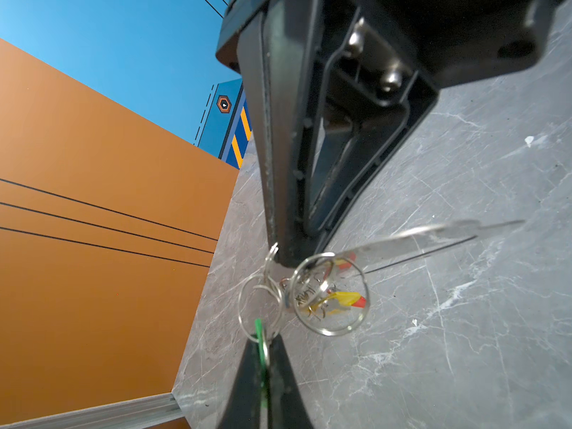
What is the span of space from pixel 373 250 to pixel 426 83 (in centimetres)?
33.4

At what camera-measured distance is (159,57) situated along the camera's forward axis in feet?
1.685

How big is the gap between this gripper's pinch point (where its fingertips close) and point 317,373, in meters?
0.362

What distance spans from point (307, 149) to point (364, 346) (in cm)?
36.8

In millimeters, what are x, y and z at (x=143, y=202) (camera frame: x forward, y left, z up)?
(522, 326, 26)

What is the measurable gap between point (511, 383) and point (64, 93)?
747 mm

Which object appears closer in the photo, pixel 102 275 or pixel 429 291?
pixel 429 291

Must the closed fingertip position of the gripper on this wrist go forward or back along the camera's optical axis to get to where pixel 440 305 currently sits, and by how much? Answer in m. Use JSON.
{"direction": "forward", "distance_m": 0.229}

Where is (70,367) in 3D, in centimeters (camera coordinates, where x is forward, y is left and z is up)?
(45.9, 44.1, -29.3)

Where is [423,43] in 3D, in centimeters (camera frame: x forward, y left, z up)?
(8.3, -4.5, 5.3)

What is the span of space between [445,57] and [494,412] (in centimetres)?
34.8

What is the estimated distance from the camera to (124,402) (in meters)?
0.543

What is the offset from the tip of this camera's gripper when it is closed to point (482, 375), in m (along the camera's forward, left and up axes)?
(0.192, -0.221, -0.115)

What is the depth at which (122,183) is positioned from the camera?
1.600 feet

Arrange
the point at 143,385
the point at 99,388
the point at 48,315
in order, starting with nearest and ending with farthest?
the point at 48,315, the point at 99,388, the point at 143,385

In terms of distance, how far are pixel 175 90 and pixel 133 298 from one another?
468 mm

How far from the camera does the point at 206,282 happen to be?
66.0cm

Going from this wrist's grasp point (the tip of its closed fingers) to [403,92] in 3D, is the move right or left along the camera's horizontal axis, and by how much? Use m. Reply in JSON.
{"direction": "right", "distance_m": 0.048}

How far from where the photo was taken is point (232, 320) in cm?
55.3

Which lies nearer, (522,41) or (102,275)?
(522,41)

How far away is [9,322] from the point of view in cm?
38.5

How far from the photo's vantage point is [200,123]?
0.600 metres

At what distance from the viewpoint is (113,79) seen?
457 mm

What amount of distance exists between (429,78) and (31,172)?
0.579 m

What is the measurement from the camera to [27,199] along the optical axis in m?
0.384

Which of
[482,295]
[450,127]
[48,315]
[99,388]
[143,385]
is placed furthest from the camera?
[143,385]

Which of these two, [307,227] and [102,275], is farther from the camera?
[102,275]
